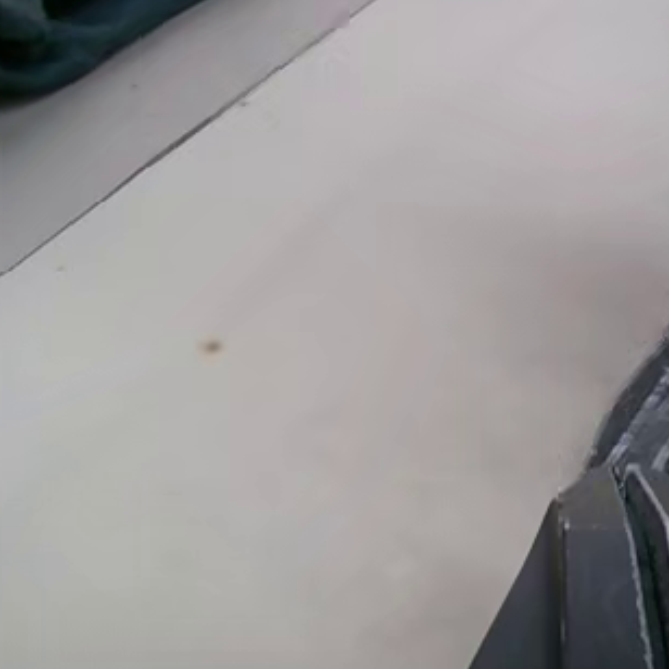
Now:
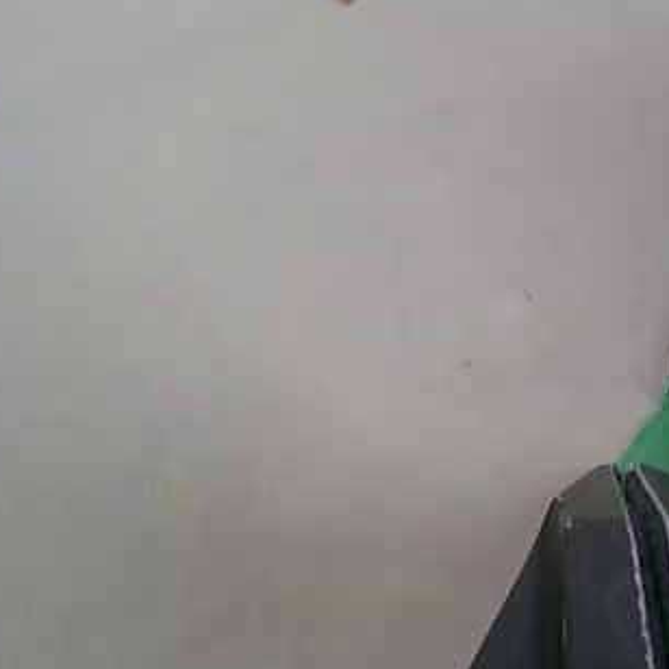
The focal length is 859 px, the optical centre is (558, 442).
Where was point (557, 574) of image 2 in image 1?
on the gripper
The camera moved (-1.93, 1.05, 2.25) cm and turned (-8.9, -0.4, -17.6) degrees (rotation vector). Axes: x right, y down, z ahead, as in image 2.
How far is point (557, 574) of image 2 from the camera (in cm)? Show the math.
In image 1: it moves with the camera, so can't triangulate
Depth by eye ≈ 7.1 cm
